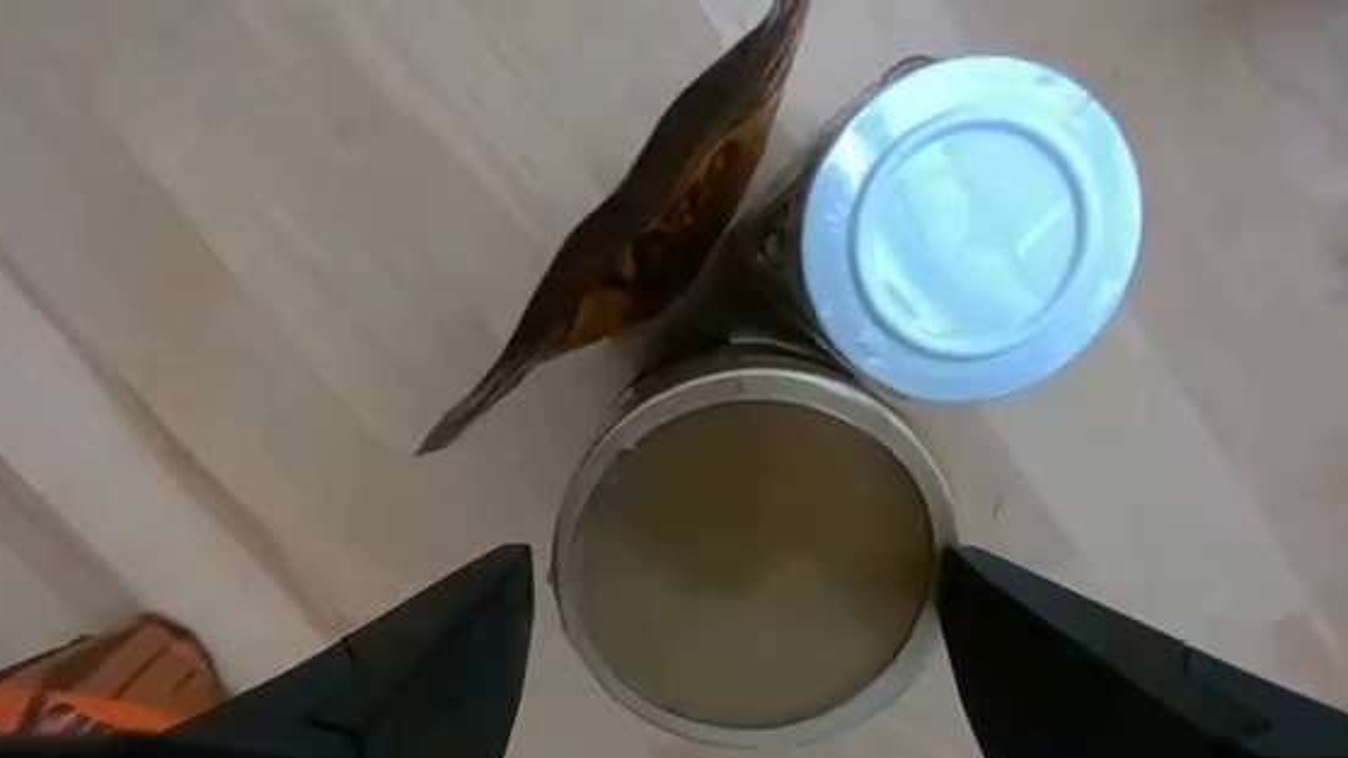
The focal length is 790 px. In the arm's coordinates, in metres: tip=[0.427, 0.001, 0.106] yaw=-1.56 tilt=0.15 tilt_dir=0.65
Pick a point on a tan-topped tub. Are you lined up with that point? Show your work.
Tan-topped tub: pixel (753, 565)
Where the gripper would land: (739, 567)
Offset right in the image: about 0.002 m
Offset up in the image: about 0.000 m
Image right, in the arm's axes = (cos(yaw), sin(yaw)) = (cos(-1.56), sin(-1.56)) = (0.011, -1.000)
Image up, in the arm's axes = (-sin(yaw), cos(yaw)) = (1.000, 0.011)
Move = offset right * image right + offset up * image up = 0.002 * (0.011, -1.000) + 0.000 * (1.000, 0.011) = (0.000, -0.002) m
Target = tip + move = (0.427, 0.001) + (0.000, -0.002) = (0.427, -0.001) m
Length of the move = sqrt(0.000^2 + (-0.002)^2) = 0.002 m
Lined up (within 0.02 m)? 0.002 < 0.02, so yes
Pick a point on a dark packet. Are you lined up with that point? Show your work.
Dark packet: pixel (637, 231)
Where the gripper would land: (739, 567)
Offset right in the image: about -0.014 m
Offset up in the image: about 0.046 m
Image right, in the arm's axes = (cos(yaw), sin(yaw)) = (cos(-1.56), sin(-1.56)) = (0.011, -1.000)
Image up, in the arm's axes = (-sin(yaw), cos(yaw)) = (1.000, 0.011)
Move = offset right * image right + offset up * image up = -0.014 * (0.011, -1.000) + 0.046 * (1.000, 0.011) = (0.046, 0.015) m
Target = tip + move = (0.427, 0.001) + (0.046, 0.015) = (0.473, 0.016) m
Length of the move = sqrt(0.046^2 + 0.015^2) = 0.048 m
Lined up (within 0.02 m)? 0.048 >= 0.02, so no
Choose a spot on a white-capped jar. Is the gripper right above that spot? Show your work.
White-capped jar: pixel (976, 224)
Where the gripper would land: (739, 567)
Offset right in the image: about 0.030 m
Offset up in the image: about 0.047 m
Image right, in the arm's axes = (cos(yaw), sin(yaw)) = (cos(-1.56), sin(-1.56)) = (0.011, -1.000)
Image up, in the arm's axes = (-sin(yaw), cos(yaw)) = (1.000, 0.011)
Move = offset right * image right + offset up * image up = 0.030 * (0.011, -1.000) + 0.047 * (1.000, 0.011) = (0.047, -0.029) m
Target = tip + move = (0.427, 0.001) + (0.047, -0.029) = (0.474, -0.028) m
Length of the move = sqrt(0.047^2 + (-0.029)^2) = 0.055 m
Lined up (within 0.02 m)? 0.055 >= 0.02, so no
